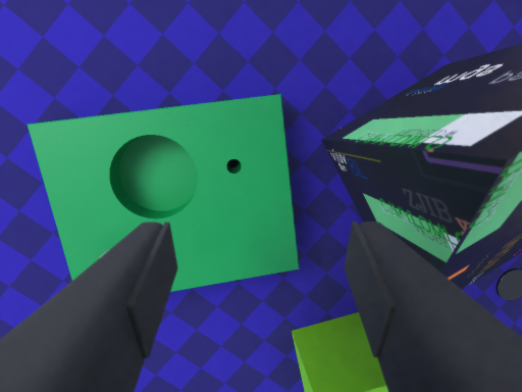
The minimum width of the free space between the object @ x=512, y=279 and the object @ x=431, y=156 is 0.6 cm.
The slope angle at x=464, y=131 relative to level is 90°.
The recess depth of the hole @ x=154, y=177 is 1.5 cm.
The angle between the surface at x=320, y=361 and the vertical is 0°.
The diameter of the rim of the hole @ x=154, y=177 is 4.0 cm.
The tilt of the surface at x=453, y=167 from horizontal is 90°.
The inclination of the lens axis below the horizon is 76°.
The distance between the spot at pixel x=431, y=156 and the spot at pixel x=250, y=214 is 9.0 cm.
